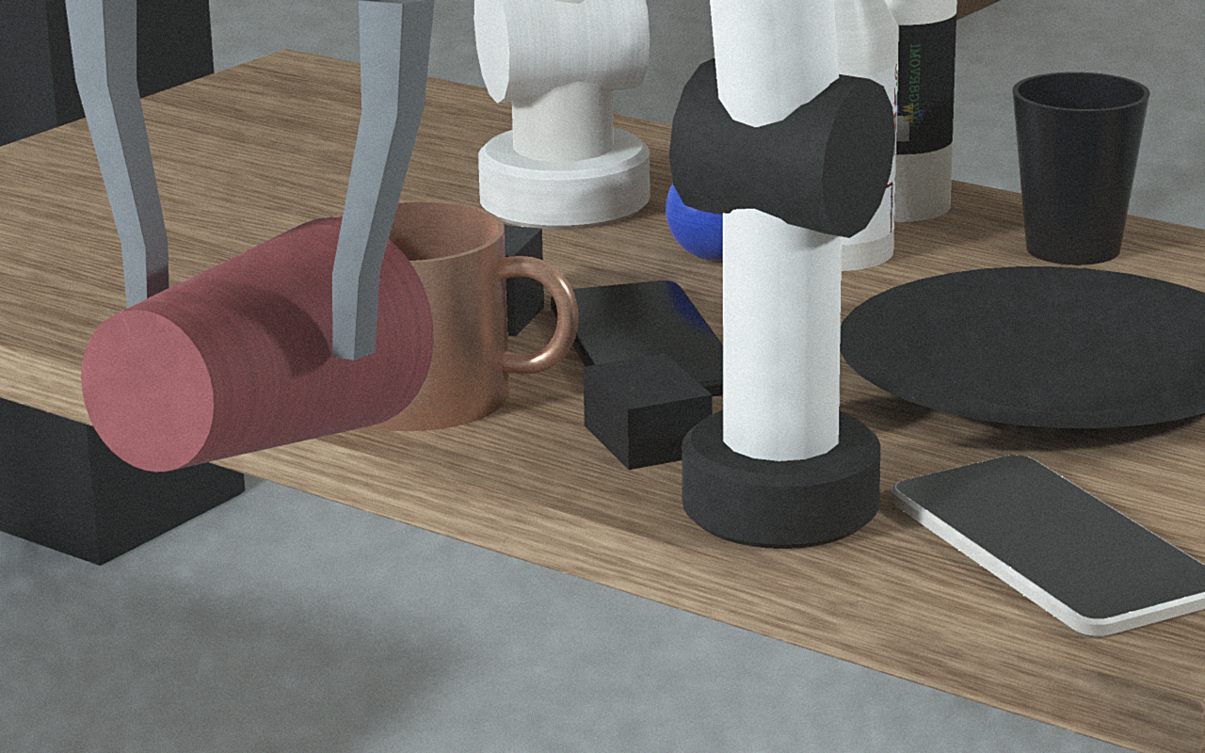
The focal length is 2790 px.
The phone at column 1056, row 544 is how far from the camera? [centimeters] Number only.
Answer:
118
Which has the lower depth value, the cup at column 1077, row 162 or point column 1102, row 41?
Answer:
cup at column 1077, row 162
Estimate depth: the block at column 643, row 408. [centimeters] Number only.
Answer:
127
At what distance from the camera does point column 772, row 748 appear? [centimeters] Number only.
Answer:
251
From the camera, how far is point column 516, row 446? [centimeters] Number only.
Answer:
130
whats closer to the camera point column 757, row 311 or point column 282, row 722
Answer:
point column 757, row 311
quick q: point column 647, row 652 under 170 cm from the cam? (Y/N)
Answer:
N
